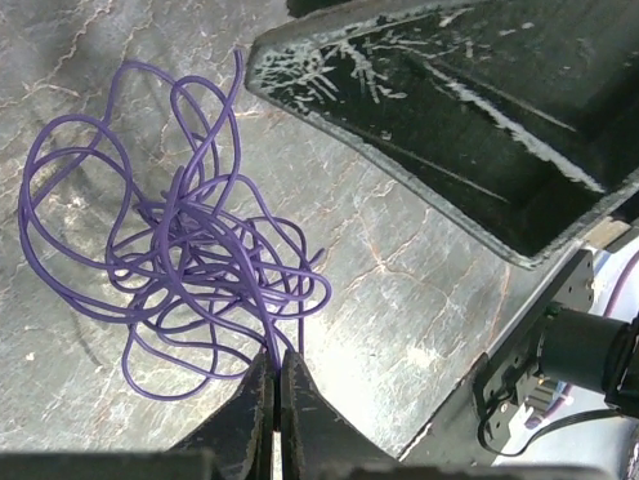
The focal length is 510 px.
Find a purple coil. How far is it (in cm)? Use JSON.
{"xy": [190, 248], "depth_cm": 18.2}
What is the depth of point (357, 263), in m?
0.280
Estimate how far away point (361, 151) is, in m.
0.119
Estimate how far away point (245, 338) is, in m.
0.239
